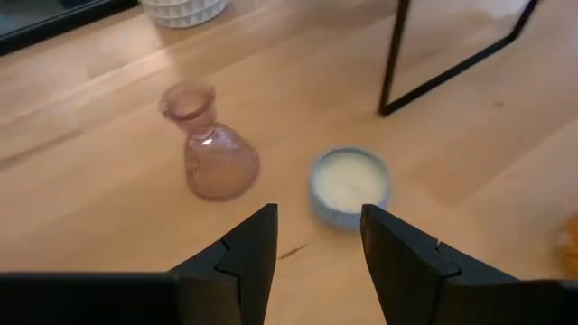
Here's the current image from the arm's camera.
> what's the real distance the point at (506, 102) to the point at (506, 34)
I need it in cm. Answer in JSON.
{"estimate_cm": 12.0}
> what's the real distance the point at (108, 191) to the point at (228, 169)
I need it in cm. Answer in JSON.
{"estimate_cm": 12.6}
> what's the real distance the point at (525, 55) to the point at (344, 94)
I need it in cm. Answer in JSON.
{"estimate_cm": 21.1}
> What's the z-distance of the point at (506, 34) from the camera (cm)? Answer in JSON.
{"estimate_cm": 35.0}
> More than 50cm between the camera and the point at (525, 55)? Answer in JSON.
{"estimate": false}
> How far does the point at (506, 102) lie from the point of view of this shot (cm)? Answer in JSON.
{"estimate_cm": 29.1}
